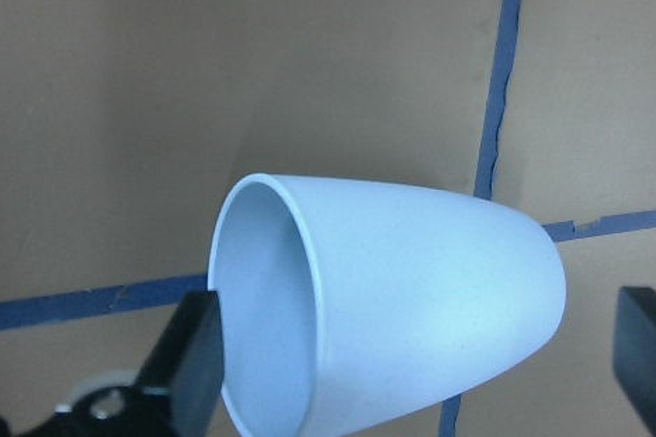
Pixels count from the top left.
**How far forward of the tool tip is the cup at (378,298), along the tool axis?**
0.8 cm

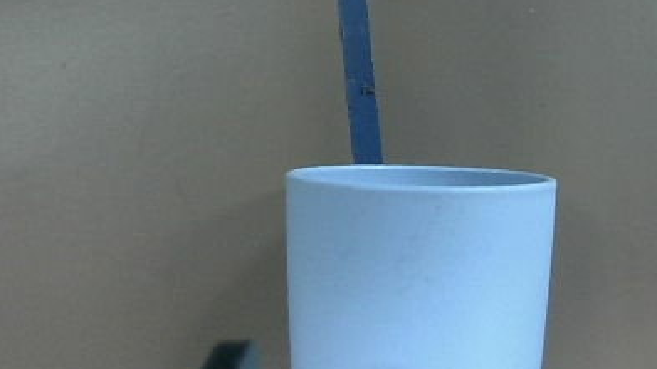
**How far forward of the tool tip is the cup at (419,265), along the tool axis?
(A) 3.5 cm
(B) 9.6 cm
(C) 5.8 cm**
C

